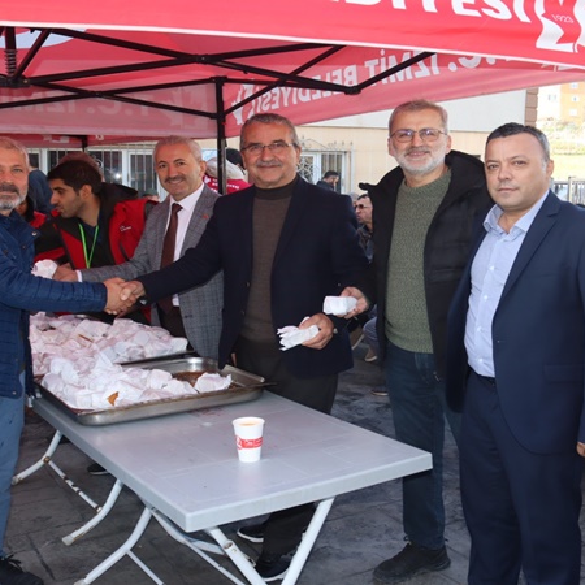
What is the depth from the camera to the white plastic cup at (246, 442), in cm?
216.8
